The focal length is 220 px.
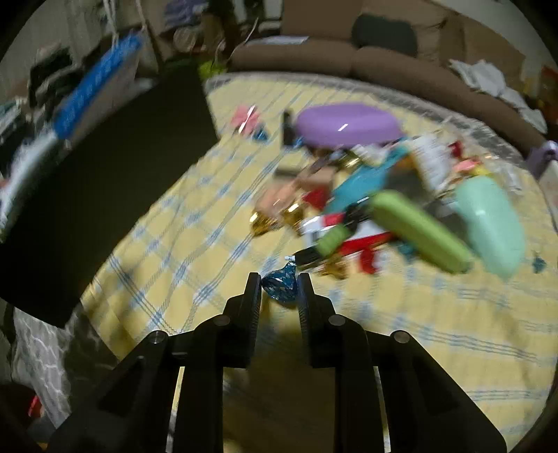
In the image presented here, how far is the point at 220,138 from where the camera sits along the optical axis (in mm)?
277

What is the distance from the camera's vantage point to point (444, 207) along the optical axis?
159 millimetres

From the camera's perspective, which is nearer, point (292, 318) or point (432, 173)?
point (292, 318)

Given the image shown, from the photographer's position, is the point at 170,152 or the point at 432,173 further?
the point at 170,152

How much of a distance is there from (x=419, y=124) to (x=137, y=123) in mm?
401

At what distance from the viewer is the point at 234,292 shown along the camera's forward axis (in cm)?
15.4

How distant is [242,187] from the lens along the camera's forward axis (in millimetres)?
215

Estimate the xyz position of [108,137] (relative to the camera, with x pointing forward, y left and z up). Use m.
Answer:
(0.139, 0.154, 0.079)

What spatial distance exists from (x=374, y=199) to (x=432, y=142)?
0.118 meters

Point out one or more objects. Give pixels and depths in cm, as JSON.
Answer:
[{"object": "table", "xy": [195, 222], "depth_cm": 19.6}, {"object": "blue candy", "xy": [281, 285], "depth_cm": 12.6}]

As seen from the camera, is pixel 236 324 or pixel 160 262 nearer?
pixel 236 324

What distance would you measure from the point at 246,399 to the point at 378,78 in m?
1.020

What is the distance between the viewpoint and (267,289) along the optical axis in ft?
0.433

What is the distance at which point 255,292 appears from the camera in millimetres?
101

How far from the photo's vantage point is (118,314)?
0.144 m

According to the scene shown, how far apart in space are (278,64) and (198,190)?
2.994 feet

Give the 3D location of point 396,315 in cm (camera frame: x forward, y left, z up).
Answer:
(13.0, -8.6, -6.7)

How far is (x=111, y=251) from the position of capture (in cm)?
18.6
